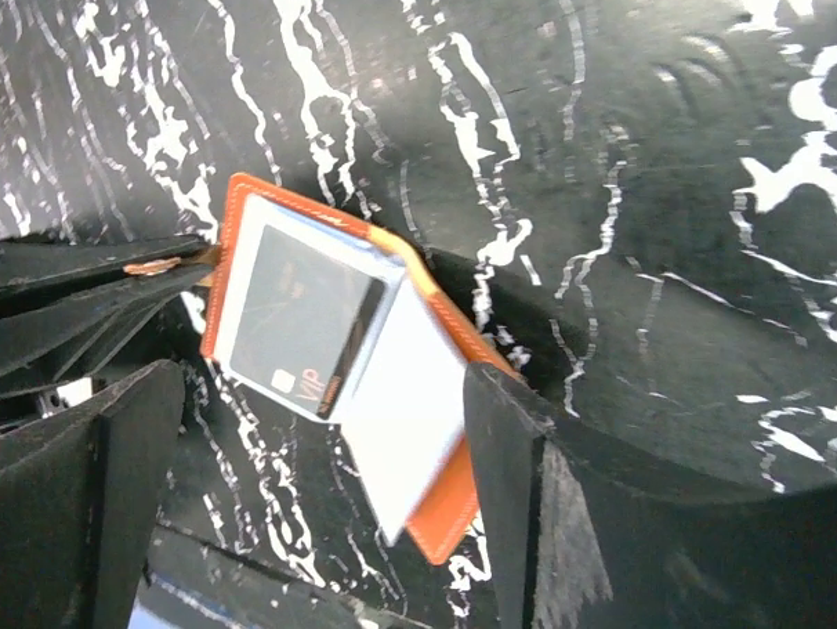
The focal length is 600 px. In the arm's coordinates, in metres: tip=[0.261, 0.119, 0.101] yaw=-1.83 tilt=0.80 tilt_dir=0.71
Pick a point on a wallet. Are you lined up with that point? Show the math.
Wallet: pixel (437, 524)
Where the gripper would land if lowered straight down: (490, 268)
Gap right in the picture ≈ 0.005 m (measured in the arm's xy plane; from this camera angle, the point appears left of the landing spot)
Gap up in the picture ≈ -0.093 m
Picture right, in the arm's axes = (cos(yaw), sin(yaw)) = (cos(-1.83), sin(-1.83)) = (-0.256, -0.967)
Picture up, in the arm's axes = (-sin(yaw), cos(yaw)) = (0.967, -0.256)
Move = gap right · picture right + gap up · picture up = 0.005 · (-0.256, -0.967) + (-0.093) · (0.967, -0.256) = (-0.091, 0.019) m
Goal = tip + move = (0.261, 0.119) + (-0.091, 0.019) = (0.170, 0.138) m
Distance to move = √((-0.091)² + 0.019²) = 0.093 m
Lined up (within 0.02 m)? 0.093 ≥ 0.02, so no
